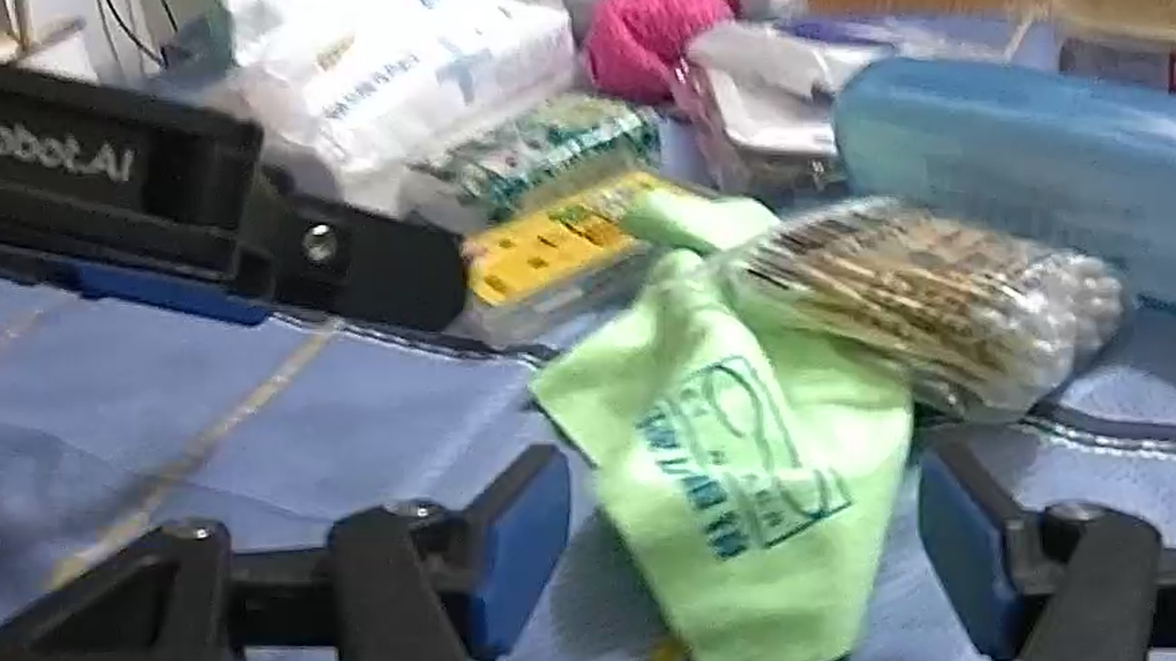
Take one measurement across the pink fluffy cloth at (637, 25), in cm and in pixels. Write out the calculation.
Physical size ≈ 4.1 cm
Edges: (604, 0), (681, 58)
Size in pixels = sqrt((681 - 604)^2 + (58 - 0)^2) = 96 px
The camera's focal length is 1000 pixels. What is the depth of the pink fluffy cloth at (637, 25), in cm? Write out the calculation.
Distance = focal length * physical size / size in pixels = 1000 * 4.1 / 96 = 42.7 cm
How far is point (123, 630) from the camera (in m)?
0.070
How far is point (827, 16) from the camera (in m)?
0.517
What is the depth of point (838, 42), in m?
0.484
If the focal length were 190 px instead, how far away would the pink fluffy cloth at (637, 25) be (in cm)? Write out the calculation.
Distance = focal length * physical size / size in pixels = 190 * 4.1 / 96 = 8.1 cm
